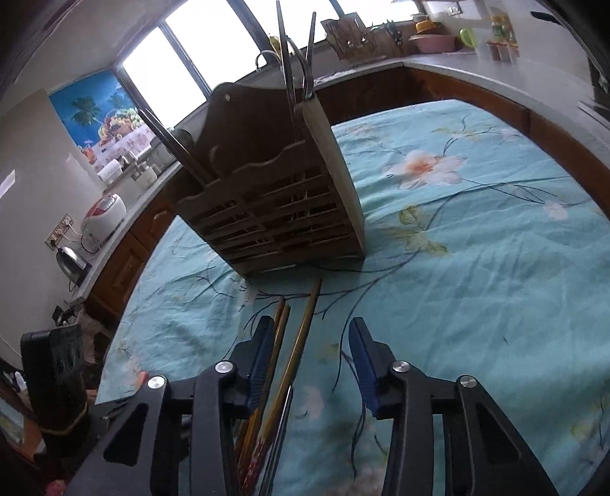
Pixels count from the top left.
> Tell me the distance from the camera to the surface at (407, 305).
16.0 centimeters
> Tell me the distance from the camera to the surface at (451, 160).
23.8 centimeters
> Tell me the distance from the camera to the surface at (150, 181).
134.9 centimeters
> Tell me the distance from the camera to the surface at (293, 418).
13.9 centimeters
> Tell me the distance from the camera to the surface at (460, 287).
14.7 centimeters
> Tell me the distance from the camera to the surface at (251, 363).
8.4 centimeters
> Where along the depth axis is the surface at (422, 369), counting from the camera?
12.6 centimeters
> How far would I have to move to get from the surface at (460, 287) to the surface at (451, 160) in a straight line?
18.5 centimeters
